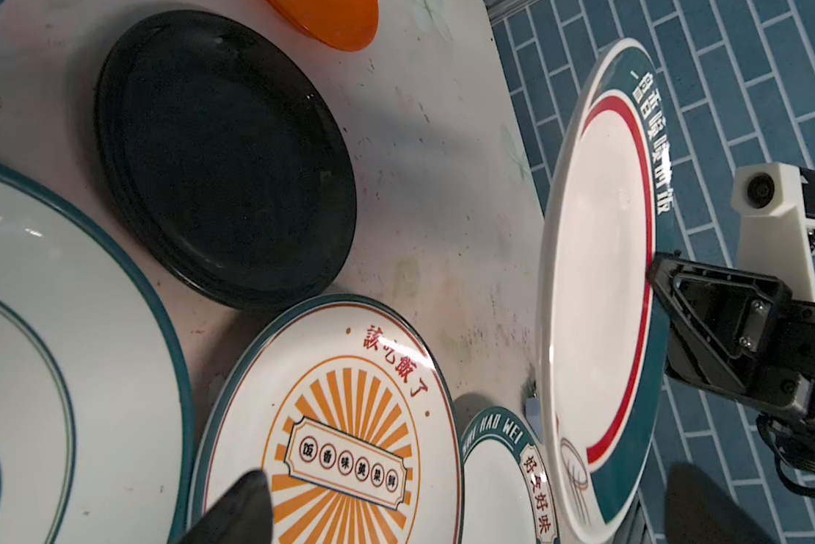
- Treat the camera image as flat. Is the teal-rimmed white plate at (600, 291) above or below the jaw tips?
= Above
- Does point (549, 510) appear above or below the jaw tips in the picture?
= Below
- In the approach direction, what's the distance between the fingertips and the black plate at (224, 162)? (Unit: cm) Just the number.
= 18.0
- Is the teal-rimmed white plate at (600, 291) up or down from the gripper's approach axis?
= down
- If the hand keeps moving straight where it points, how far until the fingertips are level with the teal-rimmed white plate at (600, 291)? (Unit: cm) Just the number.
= 11.2
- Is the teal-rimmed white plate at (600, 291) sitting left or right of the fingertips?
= right
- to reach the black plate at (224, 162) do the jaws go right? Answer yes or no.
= No
